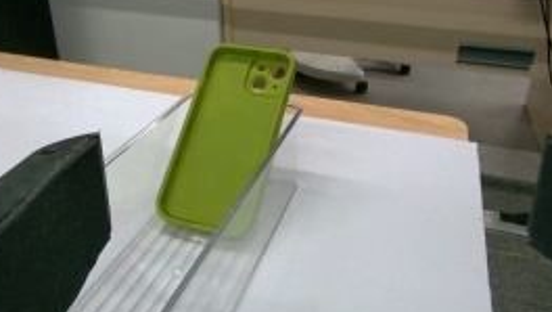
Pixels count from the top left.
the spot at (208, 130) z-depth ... 36 centimetres
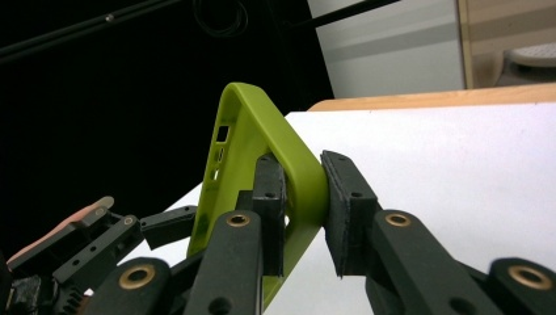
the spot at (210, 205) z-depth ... 19 centimetres
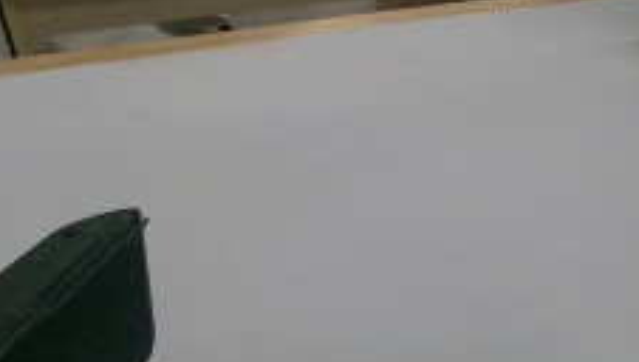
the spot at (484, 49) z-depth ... 44 centimetres
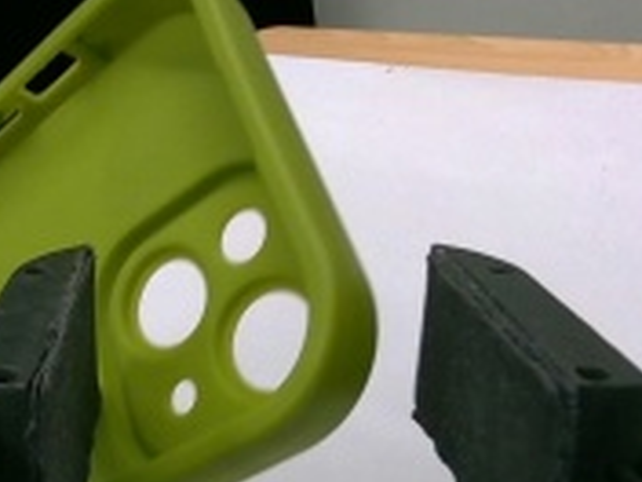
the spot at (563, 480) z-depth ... 7 centimetres
